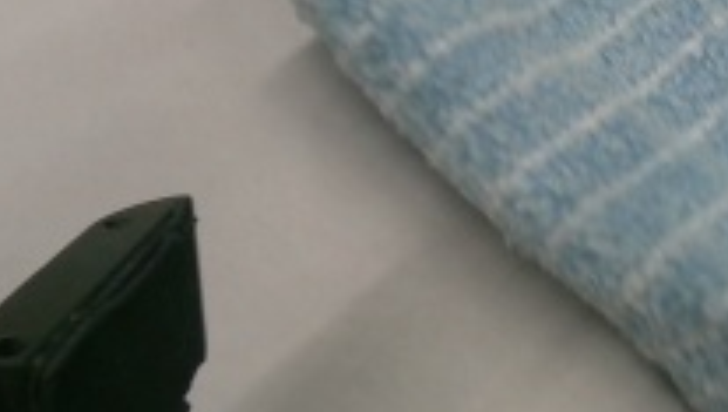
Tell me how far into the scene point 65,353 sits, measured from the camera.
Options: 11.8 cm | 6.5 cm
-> 6.5 cm
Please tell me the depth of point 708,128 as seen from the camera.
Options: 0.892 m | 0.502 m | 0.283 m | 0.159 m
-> 0.159 m
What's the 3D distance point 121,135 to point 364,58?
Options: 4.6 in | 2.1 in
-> 2.1 in
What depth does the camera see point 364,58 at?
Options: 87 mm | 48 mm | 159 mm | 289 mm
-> 159 mm
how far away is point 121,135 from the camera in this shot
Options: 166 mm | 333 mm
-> 166 mm
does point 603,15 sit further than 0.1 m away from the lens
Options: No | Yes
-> Yes
